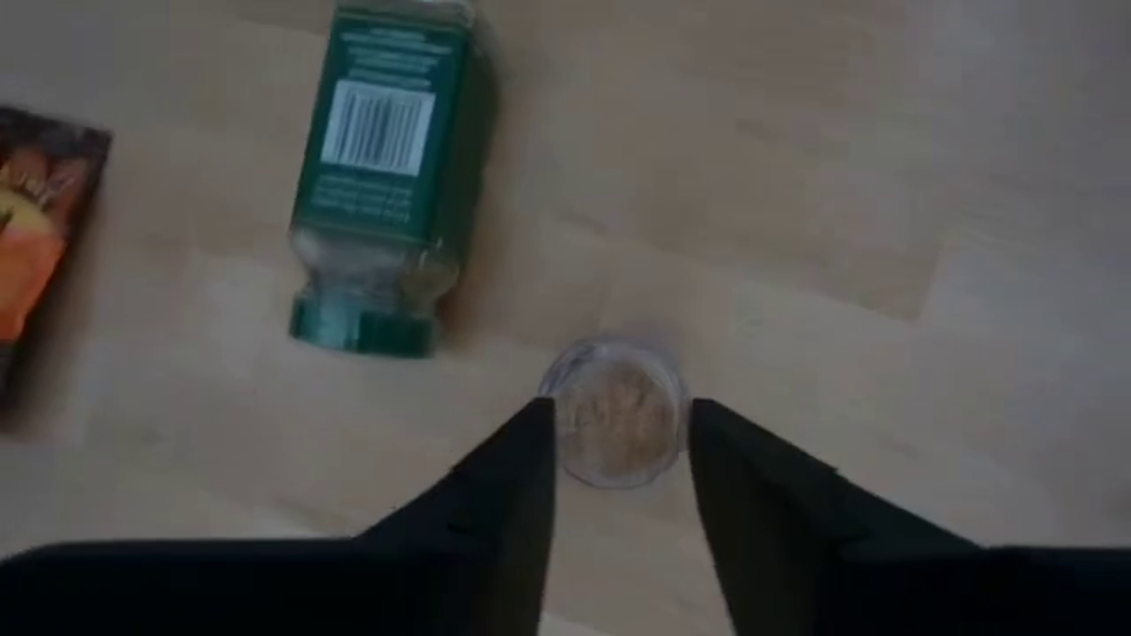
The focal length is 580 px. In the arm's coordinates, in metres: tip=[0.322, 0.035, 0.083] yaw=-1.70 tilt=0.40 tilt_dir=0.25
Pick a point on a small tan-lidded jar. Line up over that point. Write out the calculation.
Small tan-lidded jar: pixel (614, 387)
Where the gripper would land: (631, 403)
Error right in the picture ≈ -0.003 m
Error up in the picture ≈ 0.004 m
Picture right, in the arm's axes = (cos(yaw), sin(yaw)) = (cos(-1.70), sin(-1.70)) = (-0.129, -0.992)
Picture up, in the arm's axes = (-sin(yaw), cos(yaw)) = (0.992, -0.129)
Move = error right × picture right + error up × picture up = -0.003 × (-0.129, -0.992) + 0.004 × (0.992, -0.129) = (0.004, 0.002) m
Target = tip + move = (0.322, 0.035) + (0.004, 0.002) = (0.326, 0.037) m
Distance to move = √(0.004² + 0.002²) = 0.004 m
Lined up before the move (within 0.02 m)? 0.004 < 0.02, so yes
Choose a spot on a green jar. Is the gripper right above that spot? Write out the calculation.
Green jar: pixel (391, 182)
Where the gripper would land: (631, 403)
Error right in the picture ≈ -0.066 m
Error up in the picture ≈ 0.057 m
Picture right, in the arm's axes = (cos(yaw), sin(yaw)) = (cos(-1.70), sin(-1.70)) = (-0.129, -0.992)
Picture up, in the arm's axes = (-sin(yaw), cos(yaw)) = (0.992, -0.129)
Move = error right × picture right + error up × picture up = -0.066 × (-0.129, -0.992) + 0.057 × (0.992, -0.129) = (0.065, 0.058) m
Target = tip + move = (0.322, 0.035) + (0.065, 0.058) = (0.387, 0.093) m
Distance to move = √(0.065² + 0.058²) = 0.087 m
Lined up (within 0.02 m)? 0.087 ≥ 0.02, so no
